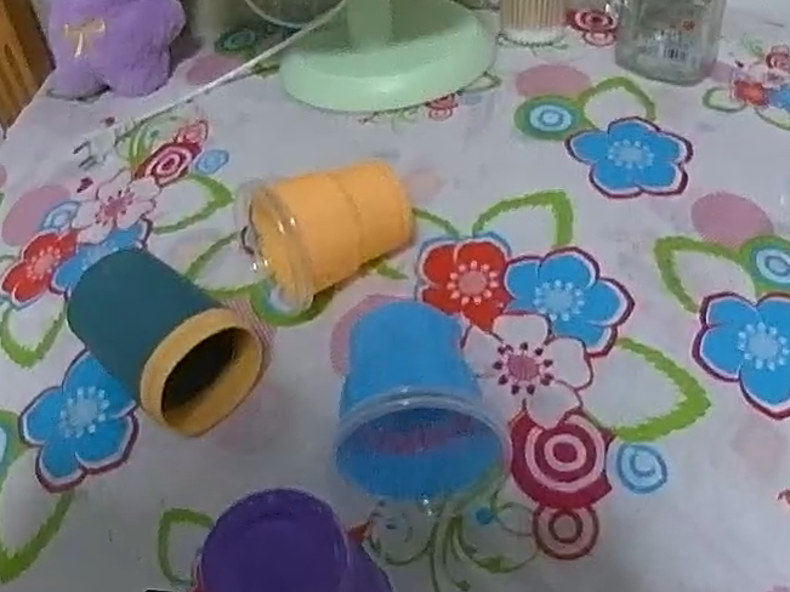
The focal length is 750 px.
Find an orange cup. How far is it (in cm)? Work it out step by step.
Position in the image: (322, 229)
Edge pixels: (307, 174), (357, 274)
Apparent size = sqrt((357 - 307)^2 + (274 - 174)^2) = 112 px
True size: about 6.0 cm
Distance from the camera = focal length * true size / apparent size = 750 * 6.0 / 112 = 40.2 cm
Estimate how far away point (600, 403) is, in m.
0.37
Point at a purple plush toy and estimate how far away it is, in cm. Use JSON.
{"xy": [113, 10], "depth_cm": 50.8}
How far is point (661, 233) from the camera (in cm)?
43.7
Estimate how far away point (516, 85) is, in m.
0.54
